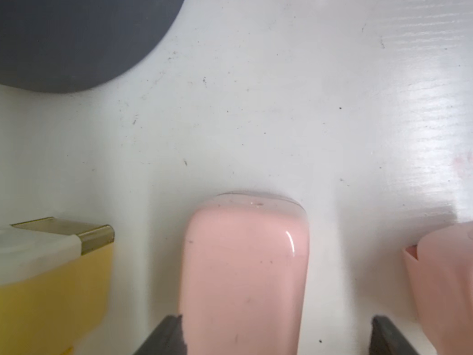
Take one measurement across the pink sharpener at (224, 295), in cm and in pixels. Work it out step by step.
Actual span ≈ 4.9 cm
Edge pixels: (180, 291), (302, 303)
Span in the image = √((302 - 180)² + (303 - 291)²) = 123 px
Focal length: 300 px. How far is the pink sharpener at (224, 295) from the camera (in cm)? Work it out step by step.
Depth = focal length × actual span / span in the image = 300 × 4.9 / 123 = 12.0 cm
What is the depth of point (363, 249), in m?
0.193
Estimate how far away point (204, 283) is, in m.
0.121
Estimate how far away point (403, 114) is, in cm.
19.4
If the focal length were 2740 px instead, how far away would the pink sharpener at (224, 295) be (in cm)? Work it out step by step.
Depth = focal length × actual span / span in the image = 2740 × 4.9 / 123 = 109.2 cm
